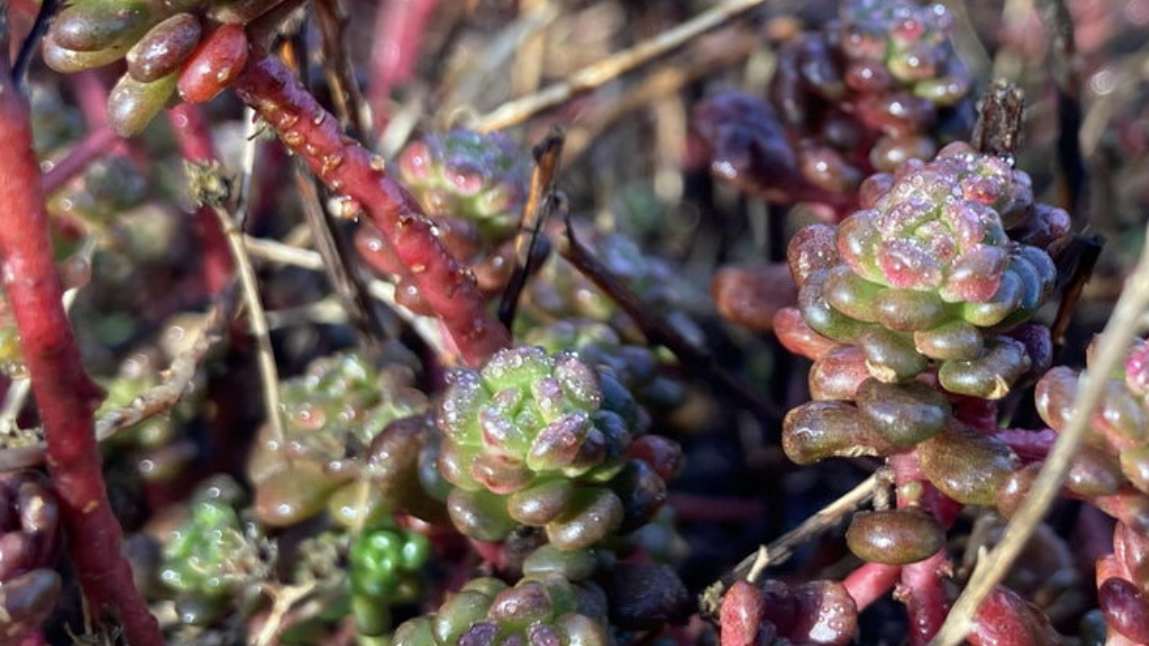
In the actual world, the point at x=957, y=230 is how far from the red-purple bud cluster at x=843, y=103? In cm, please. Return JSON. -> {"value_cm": 3.1}
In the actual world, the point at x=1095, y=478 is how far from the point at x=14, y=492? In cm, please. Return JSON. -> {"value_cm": 6.0}
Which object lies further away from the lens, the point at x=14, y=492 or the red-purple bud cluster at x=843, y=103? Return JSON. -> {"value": "red-purple bud cluster at x=843, y=103"}
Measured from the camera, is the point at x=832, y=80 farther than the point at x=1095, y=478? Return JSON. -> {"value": true}
